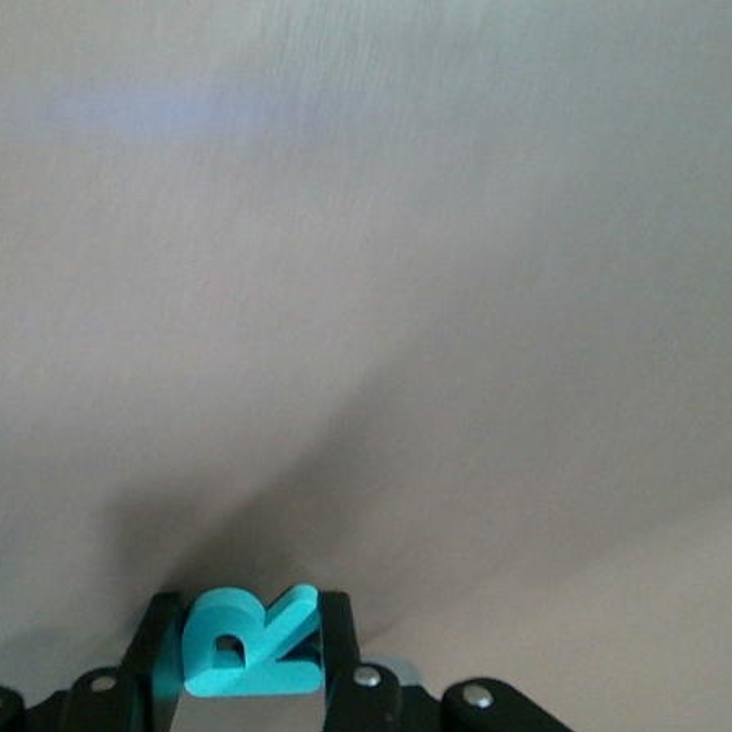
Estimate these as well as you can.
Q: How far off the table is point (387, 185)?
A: Its height is 0 mm.
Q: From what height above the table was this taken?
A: It's 146 mm up.
